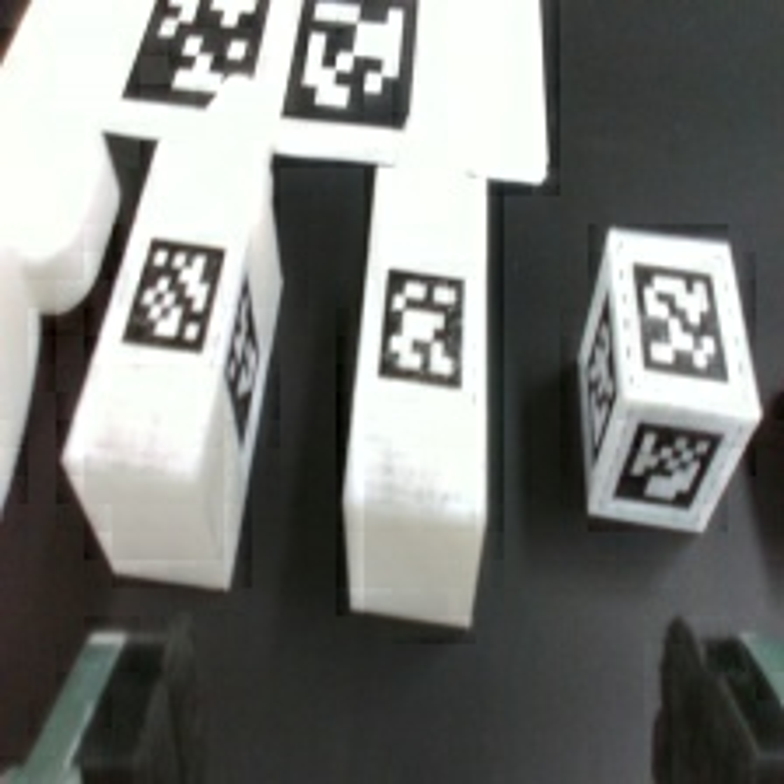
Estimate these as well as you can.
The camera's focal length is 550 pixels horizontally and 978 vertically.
<question>Verify: width of the white leg block @ 414,495 > 0.07 metres?</question>
<answer>no</answer>
<question>I want to know how far the white leg block @ 414,495 is from the camera. Report lengths in m. Number only.</question>
<answer>0.117</answer>
<question>What depth would a depth sensor at the camera report for the cube @ 666,390, in m? Number only.</question>
<answer>0.128</answer>
